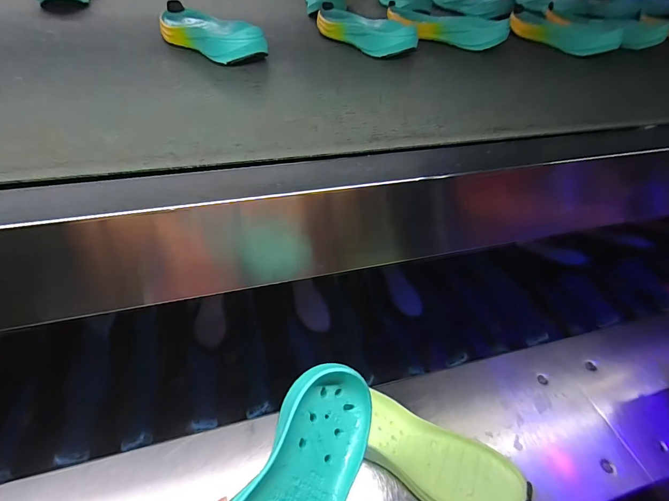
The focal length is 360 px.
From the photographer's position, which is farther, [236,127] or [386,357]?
[386,357]

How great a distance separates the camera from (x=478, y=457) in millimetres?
506

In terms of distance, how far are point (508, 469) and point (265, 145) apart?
0.52 metres

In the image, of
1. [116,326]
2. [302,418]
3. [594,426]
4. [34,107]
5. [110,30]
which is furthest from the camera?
[116,326]

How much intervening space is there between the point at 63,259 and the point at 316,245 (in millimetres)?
443

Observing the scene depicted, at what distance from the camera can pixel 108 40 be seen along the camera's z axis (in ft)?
1.59

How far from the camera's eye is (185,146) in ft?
0.98

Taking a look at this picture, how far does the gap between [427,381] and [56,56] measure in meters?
0.69

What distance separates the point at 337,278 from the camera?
2.450 feet

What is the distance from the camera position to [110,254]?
50.9 cm

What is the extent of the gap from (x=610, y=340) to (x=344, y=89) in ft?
2.47

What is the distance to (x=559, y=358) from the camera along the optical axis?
0.68 metres

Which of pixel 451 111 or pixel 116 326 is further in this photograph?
pixel 116 326

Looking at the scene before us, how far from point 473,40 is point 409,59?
106 millimetres

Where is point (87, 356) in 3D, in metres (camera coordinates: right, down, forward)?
(-0.441, 0.189, 0.623)

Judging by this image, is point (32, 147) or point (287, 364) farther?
point (287, 364)

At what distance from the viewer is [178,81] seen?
0.41 meters

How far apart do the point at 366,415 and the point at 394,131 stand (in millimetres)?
258

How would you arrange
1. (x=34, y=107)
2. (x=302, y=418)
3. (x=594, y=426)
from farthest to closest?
1. (x=594, y=426)
2. (x=34, y=107)
3. (x=302, y=418)

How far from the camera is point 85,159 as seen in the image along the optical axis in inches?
10.70

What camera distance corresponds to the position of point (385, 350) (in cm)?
72.2

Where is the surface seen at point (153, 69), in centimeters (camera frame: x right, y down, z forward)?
(-21.7, -21.6, 42.7)

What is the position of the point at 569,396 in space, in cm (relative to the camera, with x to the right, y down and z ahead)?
(40.1, 25.1, 61.9)
